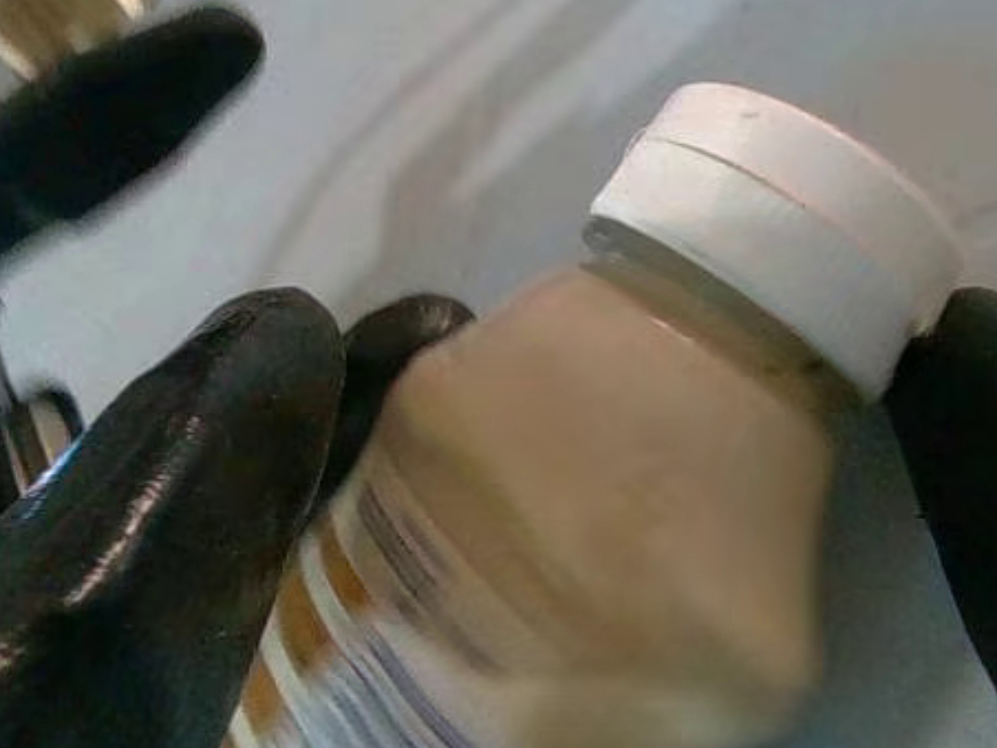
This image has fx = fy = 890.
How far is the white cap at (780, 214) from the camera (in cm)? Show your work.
Actual size ≈ 3.5 cm
Endpoints: (646, 127), (936, 317)
Size in pixels = √((936 − 646)² + (317 − 127)²) = 347 px
Distance from the camera = focal length × actual size ÷ size in pixels = 890 × 3.5 ÷ 347 = 9.0 cm
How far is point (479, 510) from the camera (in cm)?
8.3
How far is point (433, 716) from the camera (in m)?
0.08
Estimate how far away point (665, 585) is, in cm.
7.9
